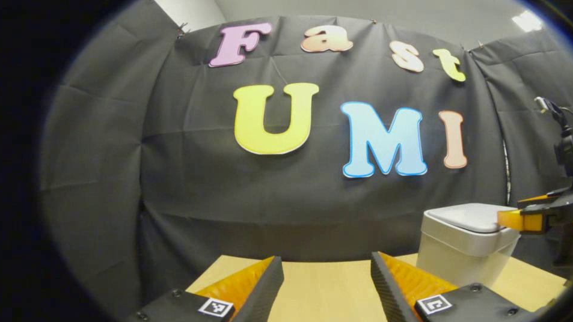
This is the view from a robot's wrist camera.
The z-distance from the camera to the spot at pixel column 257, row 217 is 28 in.
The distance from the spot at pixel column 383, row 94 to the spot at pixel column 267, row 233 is 32 in.
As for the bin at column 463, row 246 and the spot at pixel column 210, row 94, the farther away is the spot at pixel column 210, row 94.
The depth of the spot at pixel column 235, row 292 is 3 in.
